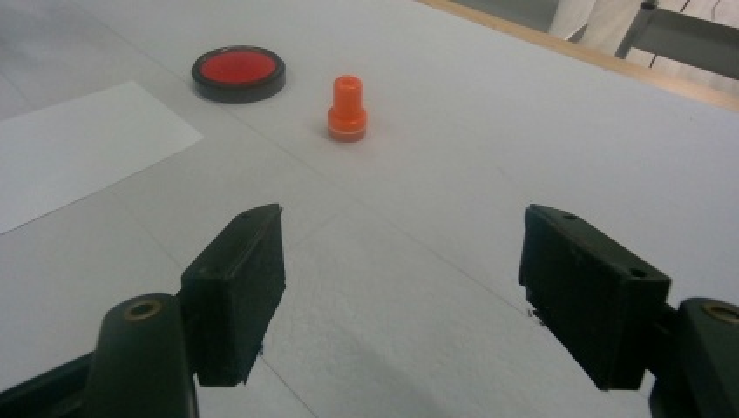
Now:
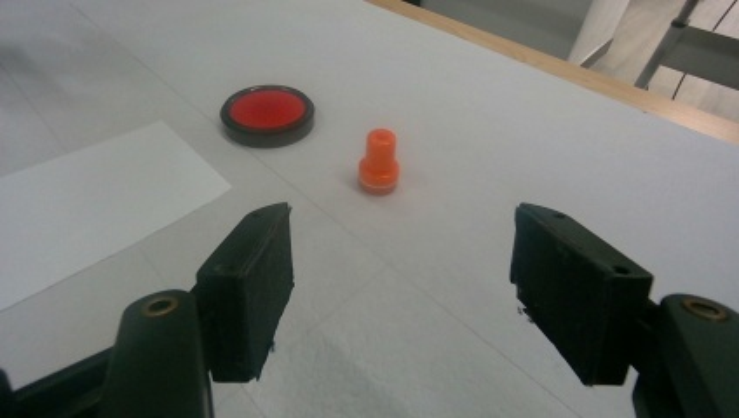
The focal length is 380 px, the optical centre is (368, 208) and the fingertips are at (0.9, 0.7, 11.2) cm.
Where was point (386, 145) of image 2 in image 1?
[351, 90]
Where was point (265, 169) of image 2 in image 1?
[237, 122]
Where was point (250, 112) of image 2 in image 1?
[220, 69]
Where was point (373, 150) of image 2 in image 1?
[340, 96]
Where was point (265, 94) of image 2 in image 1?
[236, 54]
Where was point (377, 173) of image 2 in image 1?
[345, 119]
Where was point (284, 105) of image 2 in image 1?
[255, 63]
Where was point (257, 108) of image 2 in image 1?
[227, 66]
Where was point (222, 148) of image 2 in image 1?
[193, 104]
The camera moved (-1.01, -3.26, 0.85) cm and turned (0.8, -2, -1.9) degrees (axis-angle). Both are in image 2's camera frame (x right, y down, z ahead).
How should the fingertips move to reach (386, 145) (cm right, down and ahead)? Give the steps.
Match in image 1: (351, 90)
Lens distortion: small
With the camera's turn undone = (351, 90) rotated by (-0.8, 2, 1.9) degrees = (368, 96)
Shift in y = 96 - 145 = -49 px
Pixels from centre = 96 - 208 = -112 px
Depth = (focal length * move down - pixels from centre * move ahead) / shift = (380 * (-3.26) - (-112) * 0.85) / (-49) = (-1238.8 - (-95.2)) / (-49) = -1143.6 / (-49) = 23.3 cm
Right of the camera = (x - centre x) * depth / focal length = (386 - 368) * 23.3 / 380 = 1.1 cm
Down from the camera = (y - centre y) * depth / focal length = (145 - 208) * 23.3 / 380 = -3.9 cm
From the fingertips = (right, down, depth) - fingertips = (1.1, -3.9, 23.3) - (0.9, 0.7, 11.2) = (0.2, -4.6, 12.1) cm
Would the fingertips close on that exact spot? no
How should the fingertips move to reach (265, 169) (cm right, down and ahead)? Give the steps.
Match in image 1: (237, 122)
Lens distortion: small
With the camera's turn undone = (237, 122) rotated by (-0.8, 2, 1.9) degrees = (255, 124)
Shift in y = 124 - 169 = -45 px
Pixels from centre = 124 - 208 = -84 px
Depth = (focal length * move down - pixels from centre * move ahead) / shift = (380 * (-3.26) - (-84) * 0.85) / (-45) = (-1238.8 - (-71.4)) / (-45) = -1167.4 / (-45) = 25.9 cm
Right of the camera = (x - centre x) * depth / focal length = (265 - 368) * 25.9 / 380 = -7.0 cm
Down from the camera = (y - centre y) * depth / focal length = (169 - 208) * 25.9 / 380 = -2.7 cm
From the fingertips = (right, down, depth) - fingertips = (-7.0, -2.7, 25.9) - (0.9, 0.7, 11.2) = (-7.9, -3.4, 14.7) cm
Would the fingertips close on that exact spot? no
